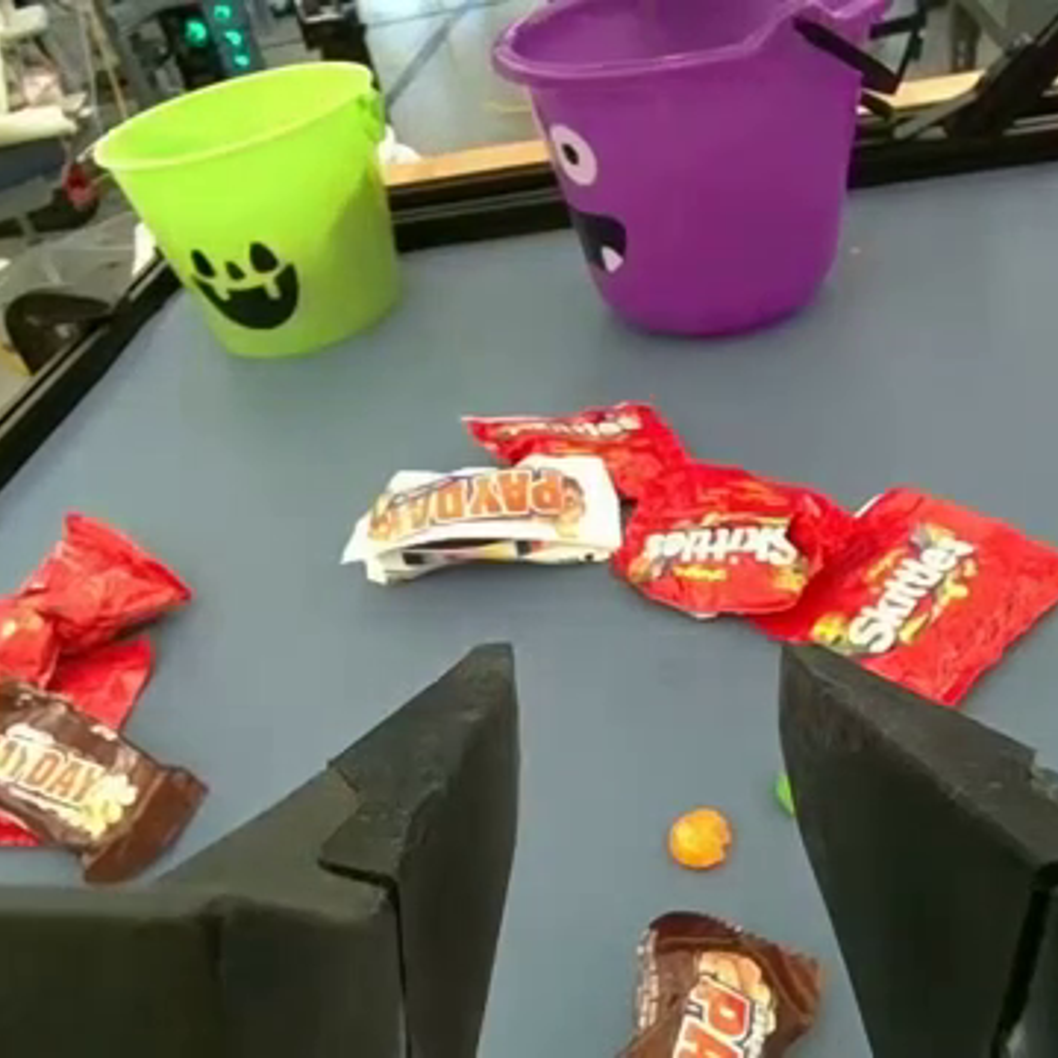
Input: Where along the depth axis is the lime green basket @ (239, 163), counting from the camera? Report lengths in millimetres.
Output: 446 mm.
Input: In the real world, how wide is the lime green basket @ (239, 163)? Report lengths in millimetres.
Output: 117 mm.
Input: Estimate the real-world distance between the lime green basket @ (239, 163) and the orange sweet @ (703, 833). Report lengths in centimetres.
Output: 37.3 cm.
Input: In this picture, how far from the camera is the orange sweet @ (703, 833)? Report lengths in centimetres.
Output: 24.8 cm.
